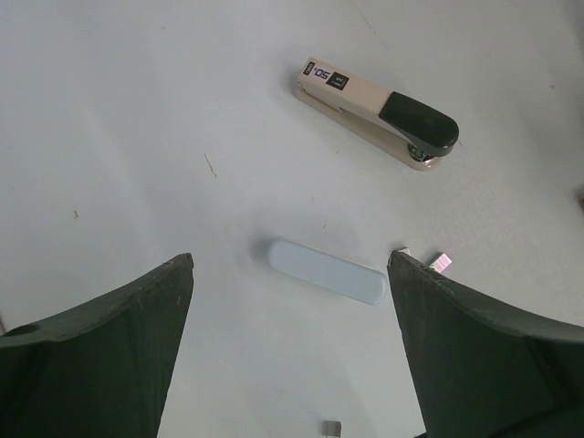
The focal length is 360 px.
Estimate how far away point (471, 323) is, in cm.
8.2
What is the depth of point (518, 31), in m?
0.342
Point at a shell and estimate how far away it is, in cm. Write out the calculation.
Location: (290, 258)
Opposite edges: (268, 251), (386, 291)
Size in the image = √((386 - 268)² + (291 - 251)²) = 125 px
Physical size ≈ 10.3 cm
Depth = focal length · physical size / size in the image = 360 · 10.3 / 125 = 29.7 cm
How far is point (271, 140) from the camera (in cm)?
34.0
